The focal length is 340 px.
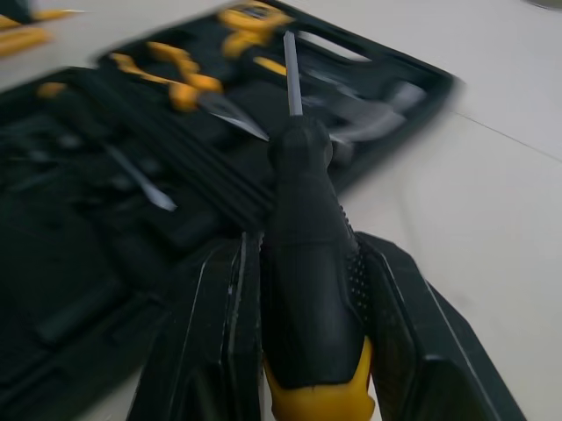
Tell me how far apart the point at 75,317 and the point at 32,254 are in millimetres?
48

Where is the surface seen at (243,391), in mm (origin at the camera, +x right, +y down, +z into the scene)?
(-6, 29, 55)

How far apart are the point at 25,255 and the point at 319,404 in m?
0.176

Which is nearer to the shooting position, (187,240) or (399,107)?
(187,240)

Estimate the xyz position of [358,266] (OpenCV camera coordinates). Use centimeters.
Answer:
(1.7, 1.2, 7.5)

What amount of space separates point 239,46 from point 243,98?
0.062 metres

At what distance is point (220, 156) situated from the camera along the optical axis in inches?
7.96

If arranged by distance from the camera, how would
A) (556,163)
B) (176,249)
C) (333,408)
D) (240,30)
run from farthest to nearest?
(240,30) → (556,163) → (176,249) → (333,408)

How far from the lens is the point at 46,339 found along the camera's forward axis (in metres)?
0.146

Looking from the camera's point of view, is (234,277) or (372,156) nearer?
(234,277)

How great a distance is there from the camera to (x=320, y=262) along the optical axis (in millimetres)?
72

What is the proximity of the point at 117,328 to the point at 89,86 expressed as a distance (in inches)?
7.44

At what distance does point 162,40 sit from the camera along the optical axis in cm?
29.3

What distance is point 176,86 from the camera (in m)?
0.251

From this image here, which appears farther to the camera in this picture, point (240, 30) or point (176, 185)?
point (240, 30)

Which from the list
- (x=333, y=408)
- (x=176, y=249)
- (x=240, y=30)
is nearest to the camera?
(x=333, y=408)

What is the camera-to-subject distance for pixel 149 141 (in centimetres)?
21.8

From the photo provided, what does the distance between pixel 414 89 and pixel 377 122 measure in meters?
0.054

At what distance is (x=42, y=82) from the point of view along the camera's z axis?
254 millimetres

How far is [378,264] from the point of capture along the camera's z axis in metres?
0.073

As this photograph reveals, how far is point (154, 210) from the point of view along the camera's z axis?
0.616ft

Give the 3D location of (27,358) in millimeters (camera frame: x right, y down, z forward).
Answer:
(-103, 60, 142)

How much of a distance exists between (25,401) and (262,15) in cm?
31.7
